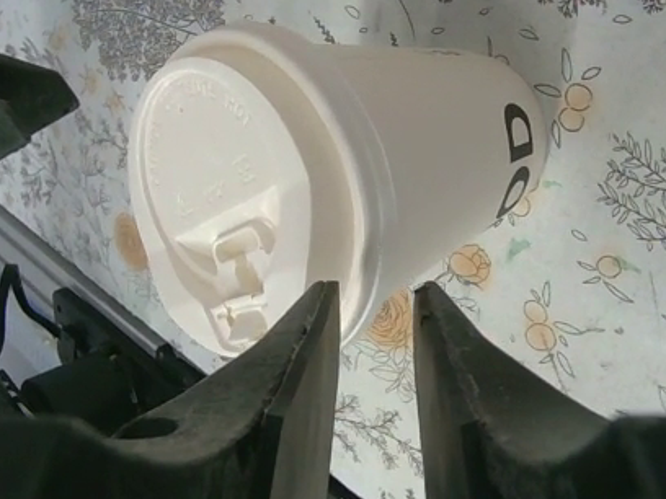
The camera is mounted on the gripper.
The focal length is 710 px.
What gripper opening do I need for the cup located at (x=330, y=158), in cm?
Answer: 7.1
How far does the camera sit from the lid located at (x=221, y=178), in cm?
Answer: 17.6
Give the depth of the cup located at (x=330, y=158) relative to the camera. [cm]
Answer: 16.0
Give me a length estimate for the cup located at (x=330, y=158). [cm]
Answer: 13.4
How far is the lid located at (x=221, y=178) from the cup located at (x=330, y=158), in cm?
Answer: 3.3
